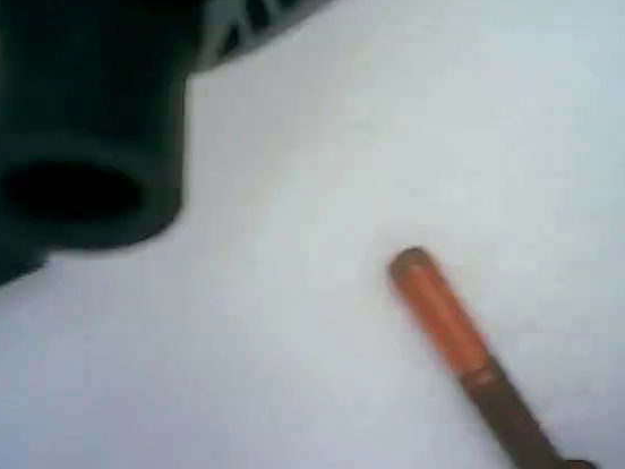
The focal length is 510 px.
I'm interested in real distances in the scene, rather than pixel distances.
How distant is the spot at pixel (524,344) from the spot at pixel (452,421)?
Around 42 mm.
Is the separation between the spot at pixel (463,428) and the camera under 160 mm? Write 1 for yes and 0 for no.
0
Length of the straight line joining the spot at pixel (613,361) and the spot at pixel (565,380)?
Around 20 mm.
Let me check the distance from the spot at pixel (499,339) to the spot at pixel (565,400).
Around 31 mm.
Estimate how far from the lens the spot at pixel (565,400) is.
Around 200 mm.
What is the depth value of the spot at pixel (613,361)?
Around 203 mm.
